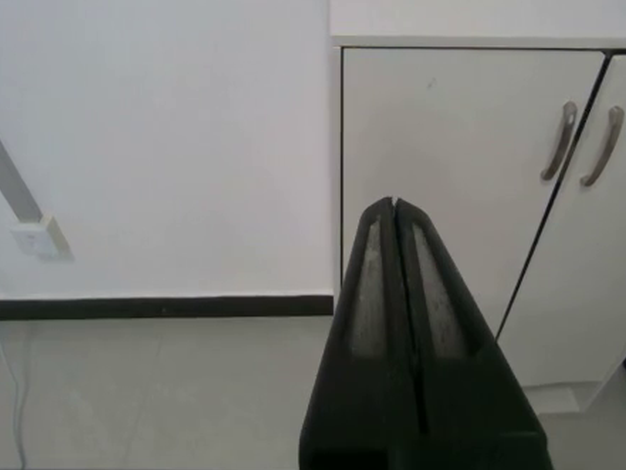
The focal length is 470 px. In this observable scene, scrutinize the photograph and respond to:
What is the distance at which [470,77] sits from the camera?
1.282 ft

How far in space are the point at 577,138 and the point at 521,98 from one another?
79mm

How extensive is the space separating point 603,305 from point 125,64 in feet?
2.465

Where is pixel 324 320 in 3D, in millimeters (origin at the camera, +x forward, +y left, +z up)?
(1016, -27, -185)

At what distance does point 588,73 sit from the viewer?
15.21 inches

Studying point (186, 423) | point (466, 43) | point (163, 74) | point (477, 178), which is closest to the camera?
point (466, 43)

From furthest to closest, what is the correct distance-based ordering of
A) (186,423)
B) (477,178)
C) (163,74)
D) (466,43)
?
(186,423) → (163,74) → (477,178) → (466,43)

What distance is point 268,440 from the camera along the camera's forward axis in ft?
2.826

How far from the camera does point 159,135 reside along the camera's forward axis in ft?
2.464

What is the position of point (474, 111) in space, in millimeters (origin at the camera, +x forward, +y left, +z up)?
(413, -148, 113)

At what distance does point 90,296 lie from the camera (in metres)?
1.017

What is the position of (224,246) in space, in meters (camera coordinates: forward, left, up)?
(0.909, 0.165, -0.022)

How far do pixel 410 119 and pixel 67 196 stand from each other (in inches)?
25.94

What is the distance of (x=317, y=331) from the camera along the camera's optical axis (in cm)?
99.8

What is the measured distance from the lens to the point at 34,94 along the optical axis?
71.2cm

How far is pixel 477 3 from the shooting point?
410mm

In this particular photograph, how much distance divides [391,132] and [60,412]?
0.857m

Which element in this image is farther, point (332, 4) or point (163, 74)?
point (163, 74)

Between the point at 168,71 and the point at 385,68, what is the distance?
1.331ft

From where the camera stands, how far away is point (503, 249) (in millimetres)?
536

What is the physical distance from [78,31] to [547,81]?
0.592 m

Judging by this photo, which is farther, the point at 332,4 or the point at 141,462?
the point at 141,462

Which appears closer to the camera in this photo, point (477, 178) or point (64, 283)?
point (477, 178)
